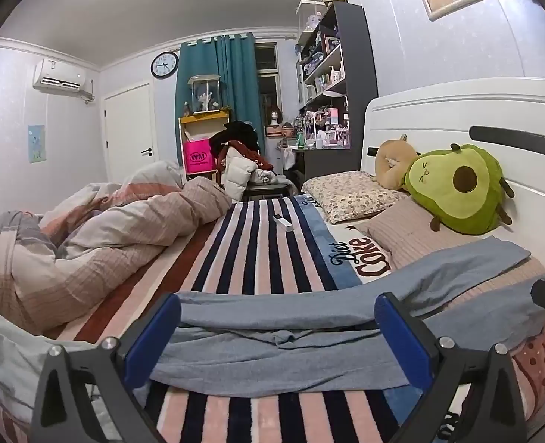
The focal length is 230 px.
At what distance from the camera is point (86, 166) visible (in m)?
2.291

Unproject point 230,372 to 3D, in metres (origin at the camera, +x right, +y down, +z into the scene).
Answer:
(-0.067, 0.237, 0.299)

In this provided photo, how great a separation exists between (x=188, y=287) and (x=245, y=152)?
65.20 inches

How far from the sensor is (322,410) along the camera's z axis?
9.12 inches

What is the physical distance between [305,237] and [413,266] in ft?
1.391

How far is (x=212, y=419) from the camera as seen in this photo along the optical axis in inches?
8.81

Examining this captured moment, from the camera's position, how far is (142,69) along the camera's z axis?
92.53 inches

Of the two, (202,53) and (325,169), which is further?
(202,53)

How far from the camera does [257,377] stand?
29.4 cm

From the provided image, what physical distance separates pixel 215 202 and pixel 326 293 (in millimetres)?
699

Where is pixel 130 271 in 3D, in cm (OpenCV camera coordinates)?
(-43.5, 15.0, 59.2)

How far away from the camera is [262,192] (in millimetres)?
1981

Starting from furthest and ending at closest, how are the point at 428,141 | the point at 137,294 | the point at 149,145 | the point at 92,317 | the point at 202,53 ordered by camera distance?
1. the point at 149,145
2. the point at 202,53
3. the point at 428,141
4. the point at 137,294
5. the point at 92,317

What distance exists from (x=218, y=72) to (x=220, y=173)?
1523mm

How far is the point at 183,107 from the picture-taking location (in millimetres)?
2510

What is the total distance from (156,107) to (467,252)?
343.0 cm

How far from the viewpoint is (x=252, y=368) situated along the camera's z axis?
306 mm

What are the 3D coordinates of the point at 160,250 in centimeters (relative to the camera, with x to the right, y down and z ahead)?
(-40.9, 10.2, 76.4)

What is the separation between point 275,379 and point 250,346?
8.7cm

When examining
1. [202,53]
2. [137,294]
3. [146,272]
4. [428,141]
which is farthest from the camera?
[202,53]

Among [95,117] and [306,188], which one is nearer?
[306,188]

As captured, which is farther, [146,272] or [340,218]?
[340,218]

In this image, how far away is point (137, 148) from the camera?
2.736m
